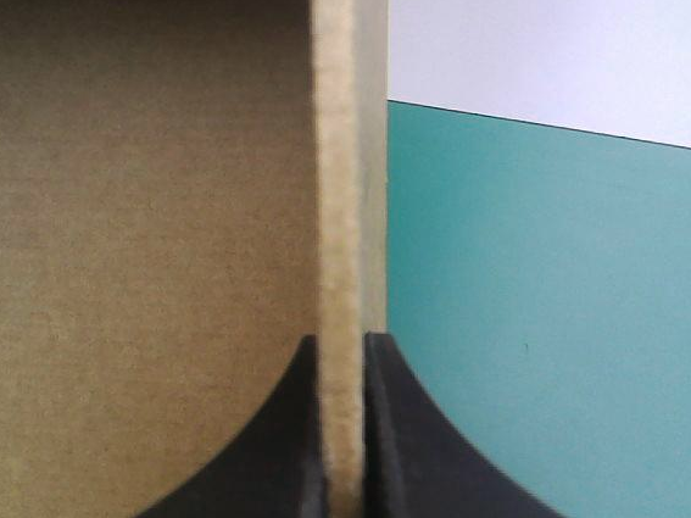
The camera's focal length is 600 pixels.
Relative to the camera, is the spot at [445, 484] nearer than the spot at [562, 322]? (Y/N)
Y
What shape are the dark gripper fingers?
They taper towards their tips, forming a roughly triangular outline together.
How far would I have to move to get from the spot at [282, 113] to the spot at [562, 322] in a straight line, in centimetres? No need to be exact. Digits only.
36
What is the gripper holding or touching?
a brown cardboard edge
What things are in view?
A brown cardboard object, a teal surface, a white area and dark gripper fingers are in view.
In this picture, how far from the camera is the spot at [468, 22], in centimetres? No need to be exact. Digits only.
63
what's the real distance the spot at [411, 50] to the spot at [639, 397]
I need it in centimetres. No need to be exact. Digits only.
40
